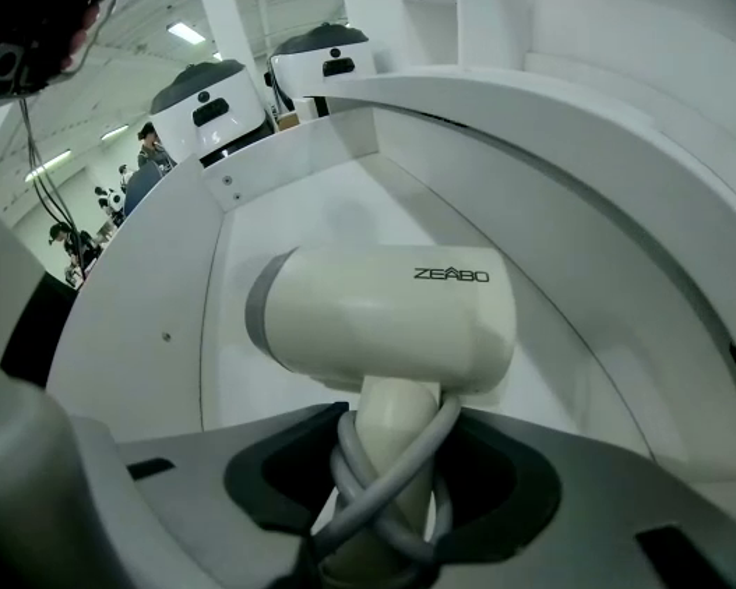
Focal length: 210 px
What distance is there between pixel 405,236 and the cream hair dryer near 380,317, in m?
0.14 metres
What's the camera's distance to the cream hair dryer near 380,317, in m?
0.08 metres
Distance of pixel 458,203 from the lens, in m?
0.20 metres
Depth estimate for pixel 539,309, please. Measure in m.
0.13 metres
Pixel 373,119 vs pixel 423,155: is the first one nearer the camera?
No
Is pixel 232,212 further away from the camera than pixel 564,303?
Yes
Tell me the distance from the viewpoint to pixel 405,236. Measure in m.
0.21 metres
